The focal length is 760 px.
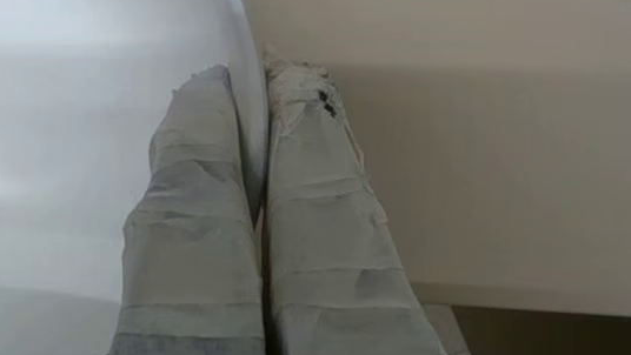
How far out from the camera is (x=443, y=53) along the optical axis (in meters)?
0.188

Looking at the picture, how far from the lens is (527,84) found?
191mm

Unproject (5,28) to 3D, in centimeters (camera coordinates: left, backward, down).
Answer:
(7.1, -16.5, -3.4)

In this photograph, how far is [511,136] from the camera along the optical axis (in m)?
0.195

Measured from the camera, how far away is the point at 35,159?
0.170 m

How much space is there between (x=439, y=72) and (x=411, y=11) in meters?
0.017

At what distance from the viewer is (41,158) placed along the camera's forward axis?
0.170m

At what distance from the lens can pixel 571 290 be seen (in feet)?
0.679

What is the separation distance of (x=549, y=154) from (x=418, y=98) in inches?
1.36

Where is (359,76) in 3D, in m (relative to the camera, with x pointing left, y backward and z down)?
(-0.010, -0.189, -0.025)

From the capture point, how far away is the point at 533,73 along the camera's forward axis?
0.623 feet

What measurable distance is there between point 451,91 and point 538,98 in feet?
0.067

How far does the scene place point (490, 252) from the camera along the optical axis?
204 mm

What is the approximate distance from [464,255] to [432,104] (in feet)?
0.134

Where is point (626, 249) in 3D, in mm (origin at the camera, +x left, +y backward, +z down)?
(-76, -204, 17)

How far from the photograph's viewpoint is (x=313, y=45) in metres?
0.186

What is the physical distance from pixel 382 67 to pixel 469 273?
0.192ft
